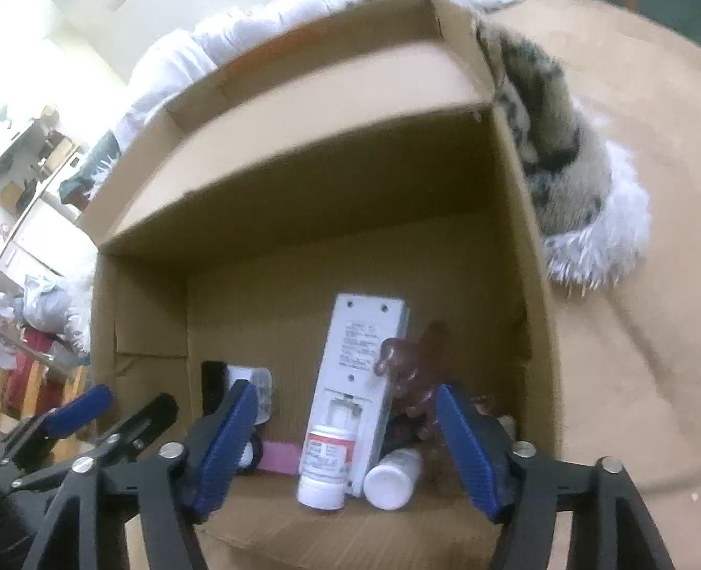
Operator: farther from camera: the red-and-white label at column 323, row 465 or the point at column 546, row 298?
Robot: The red-and-white label at column 323, row 465
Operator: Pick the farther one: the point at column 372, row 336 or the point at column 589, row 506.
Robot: The point at column 372, row 336
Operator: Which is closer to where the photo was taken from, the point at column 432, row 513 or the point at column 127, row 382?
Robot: The point at column 432, row 513
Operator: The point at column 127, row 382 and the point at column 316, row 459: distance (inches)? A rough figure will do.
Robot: 7 inches
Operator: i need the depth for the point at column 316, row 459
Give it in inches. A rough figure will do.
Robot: 6 inches
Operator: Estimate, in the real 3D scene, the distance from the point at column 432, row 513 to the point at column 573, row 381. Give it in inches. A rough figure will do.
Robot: 5 inches
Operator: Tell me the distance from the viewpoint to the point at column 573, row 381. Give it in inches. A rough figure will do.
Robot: 6 inches
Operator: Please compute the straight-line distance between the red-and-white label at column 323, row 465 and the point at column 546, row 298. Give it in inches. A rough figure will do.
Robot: 5 inches
